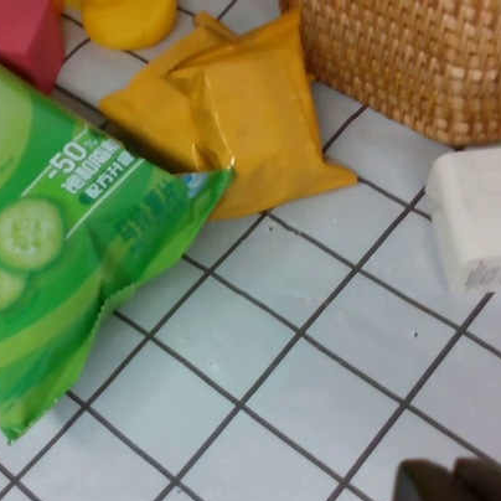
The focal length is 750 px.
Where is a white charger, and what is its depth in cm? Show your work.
Location: (491, 211)
Endpoints: (486, 149), (486, 292)
Apparent size = 292 - 149 = 143 px
Real size: about 5.8 cm
Distance = focal length * real size / apparent size = 750 * 5.8 / 143 = 30.4 cm
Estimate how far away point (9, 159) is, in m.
0.301
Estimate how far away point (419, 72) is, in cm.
32.5
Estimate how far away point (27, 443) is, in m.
0.302
